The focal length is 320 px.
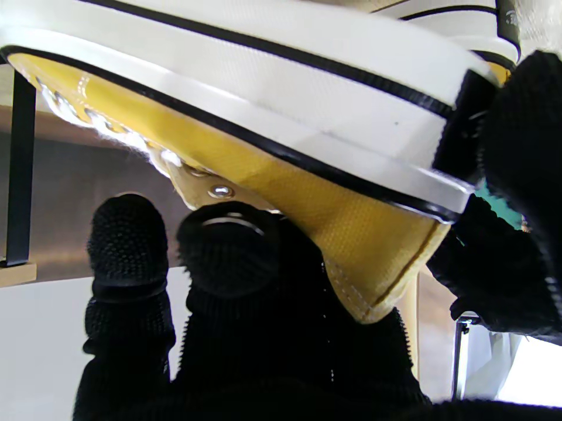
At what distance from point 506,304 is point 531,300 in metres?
0.017

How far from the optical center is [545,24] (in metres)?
0.169

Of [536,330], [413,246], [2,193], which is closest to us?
[413,246]

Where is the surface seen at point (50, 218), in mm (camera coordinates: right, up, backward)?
(-298, -11, -398)

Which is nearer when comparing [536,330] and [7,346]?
[536,330]

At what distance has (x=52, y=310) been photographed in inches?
15.79

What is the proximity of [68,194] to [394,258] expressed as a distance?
453 millimetres

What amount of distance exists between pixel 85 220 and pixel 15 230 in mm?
218

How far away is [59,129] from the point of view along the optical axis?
0.392 m

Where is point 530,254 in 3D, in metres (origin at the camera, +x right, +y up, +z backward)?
(0.207, -0.036, -0.273)

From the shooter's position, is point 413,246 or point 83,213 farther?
point 83,213

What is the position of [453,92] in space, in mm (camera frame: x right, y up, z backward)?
(39, 27, -75)

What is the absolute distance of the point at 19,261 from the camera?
0.230m

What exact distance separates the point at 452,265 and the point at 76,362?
1.565 ft

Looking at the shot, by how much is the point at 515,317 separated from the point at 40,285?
0.507 metres

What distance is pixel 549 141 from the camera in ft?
0.184

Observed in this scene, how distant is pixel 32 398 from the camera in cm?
38.4

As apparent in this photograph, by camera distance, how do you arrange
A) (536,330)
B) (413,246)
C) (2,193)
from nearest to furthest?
(413,246), (536,330), (2,193)

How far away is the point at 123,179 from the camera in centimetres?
46.5

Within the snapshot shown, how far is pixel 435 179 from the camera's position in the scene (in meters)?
0.081

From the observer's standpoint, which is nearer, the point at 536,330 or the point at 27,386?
the point at 536,330

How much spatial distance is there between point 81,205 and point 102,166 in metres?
0.061

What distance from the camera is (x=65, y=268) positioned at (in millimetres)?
412
